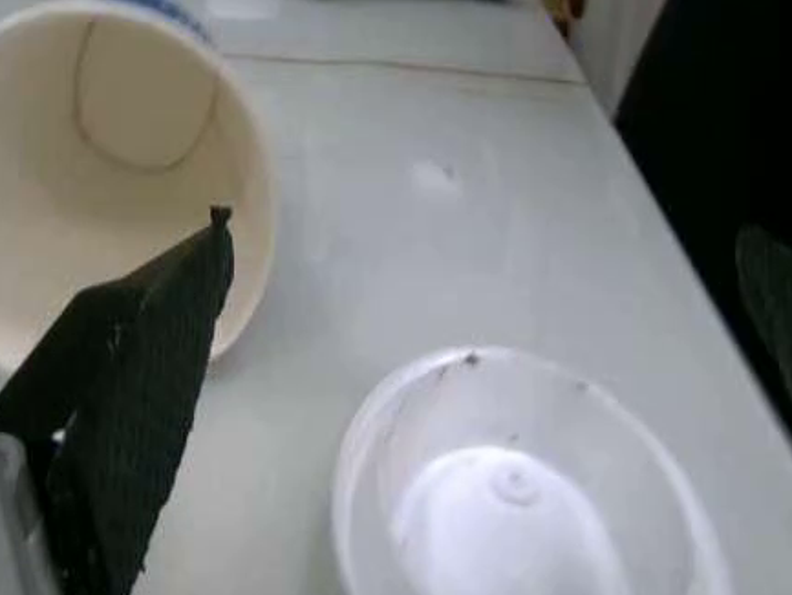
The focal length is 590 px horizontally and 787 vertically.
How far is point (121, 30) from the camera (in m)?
0.16
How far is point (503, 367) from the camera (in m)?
0.18
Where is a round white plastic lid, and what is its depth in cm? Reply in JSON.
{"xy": [529, 511], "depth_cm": 16.1}
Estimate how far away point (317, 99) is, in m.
0.34
